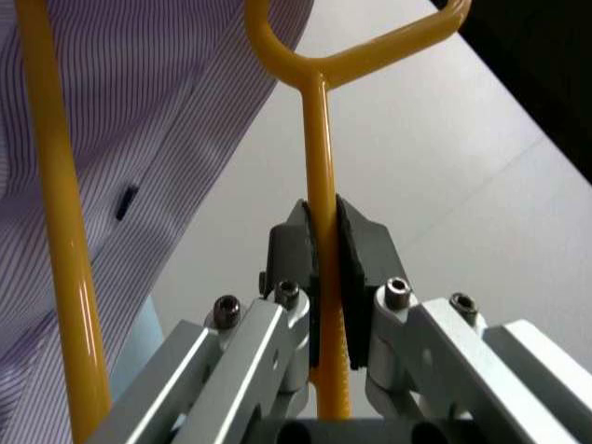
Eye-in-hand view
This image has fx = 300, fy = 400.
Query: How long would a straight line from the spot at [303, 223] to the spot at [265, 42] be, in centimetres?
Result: about 6.7 centimetres
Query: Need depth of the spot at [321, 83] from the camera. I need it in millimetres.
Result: about 132 millimetres
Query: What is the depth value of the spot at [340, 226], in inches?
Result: about 4.7 inches
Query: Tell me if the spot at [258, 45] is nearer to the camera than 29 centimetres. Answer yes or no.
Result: yes
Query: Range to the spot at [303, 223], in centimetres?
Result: about 11.7 centimetres
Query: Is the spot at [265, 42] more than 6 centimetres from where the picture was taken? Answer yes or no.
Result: yes
